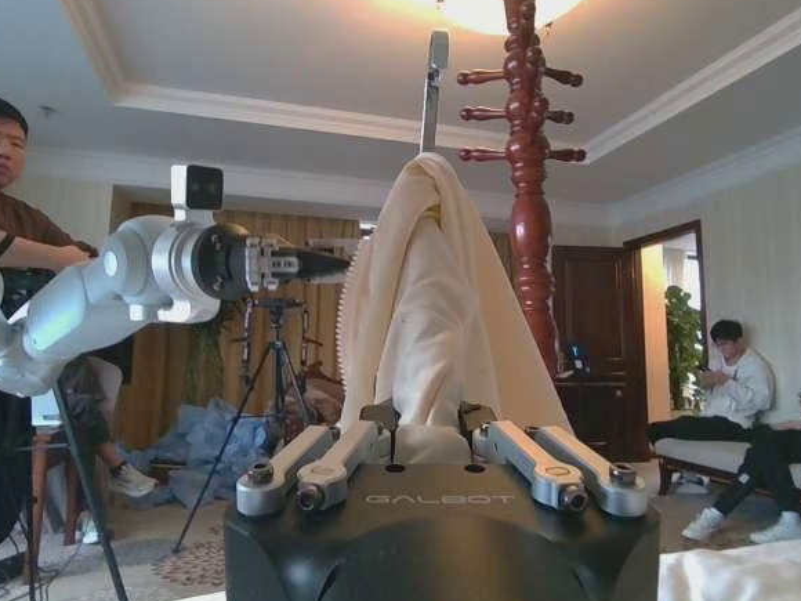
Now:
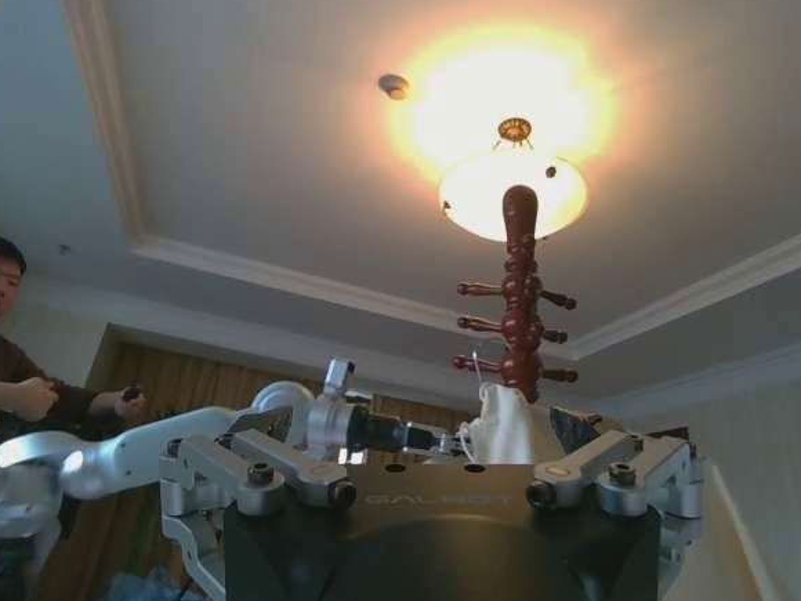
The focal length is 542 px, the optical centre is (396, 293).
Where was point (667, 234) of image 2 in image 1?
[685, 6]
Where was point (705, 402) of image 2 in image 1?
[719, 192]
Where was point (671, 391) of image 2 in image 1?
[685, 185]
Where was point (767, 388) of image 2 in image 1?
[784, 169]
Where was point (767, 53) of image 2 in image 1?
out of view
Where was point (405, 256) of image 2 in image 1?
[402, 70]
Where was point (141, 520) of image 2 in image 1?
[191, 361]
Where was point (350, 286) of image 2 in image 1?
[348, 113]
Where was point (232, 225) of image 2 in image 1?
[215, 60]
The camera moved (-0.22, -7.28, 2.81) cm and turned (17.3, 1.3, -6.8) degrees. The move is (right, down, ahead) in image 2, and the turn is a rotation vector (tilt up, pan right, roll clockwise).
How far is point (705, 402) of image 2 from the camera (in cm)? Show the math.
Match in image 1: (719, 192)
Lens distortion: small
Corrected for the turn = (719, 192) rotated by (-17.3, -1.3, 6.8) degrees = (702, 395)
Disparity in y = 395 - 402 = -7 px, too small to triangulate
Estimated depth ~ 429.9 cm
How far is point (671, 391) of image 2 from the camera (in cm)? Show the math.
Match in image 1: (685, 185)
Lens distortion: small
Corrected for the turn = (685, 185) rotated by (-17.3, -1.3, 6.8) degrees = (669, 384)
Disparity in y = 384 - 391 = -7 px, too small to triangulate
Estimated depth ~ 465.0 cm
